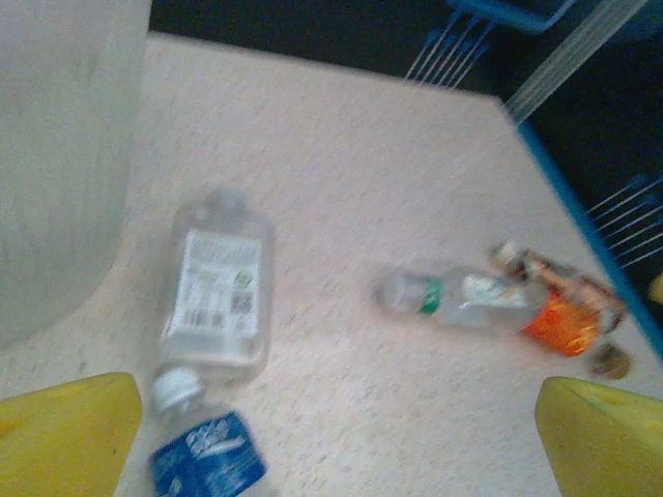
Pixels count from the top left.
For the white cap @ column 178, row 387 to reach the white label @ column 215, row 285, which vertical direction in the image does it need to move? Up
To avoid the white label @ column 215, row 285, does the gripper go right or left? Right
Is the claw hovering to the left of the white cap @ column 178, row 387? No
